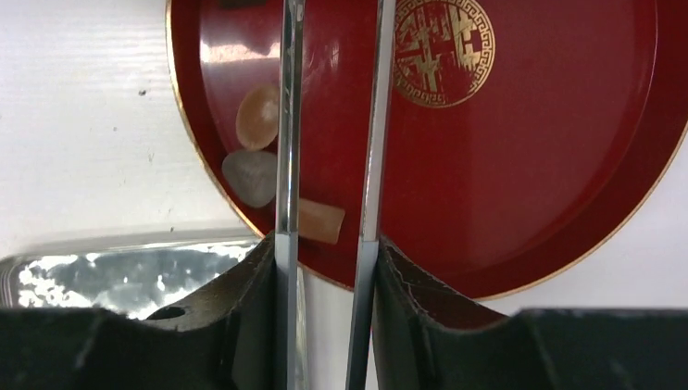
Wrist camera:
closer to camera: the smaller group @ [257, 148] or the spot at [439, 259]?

the smaller group @ [257, 148]

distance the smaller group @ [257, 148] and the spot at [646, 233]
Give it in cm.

26.2 cm

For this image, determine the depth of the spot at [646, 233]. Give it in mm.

274 mm

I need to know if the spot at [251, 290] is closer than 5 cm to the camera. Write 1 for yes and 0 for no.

0

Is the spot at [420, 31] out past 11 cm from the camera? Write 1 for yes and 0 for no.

1

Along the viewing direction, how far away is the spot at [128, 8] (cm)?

22.2 cm

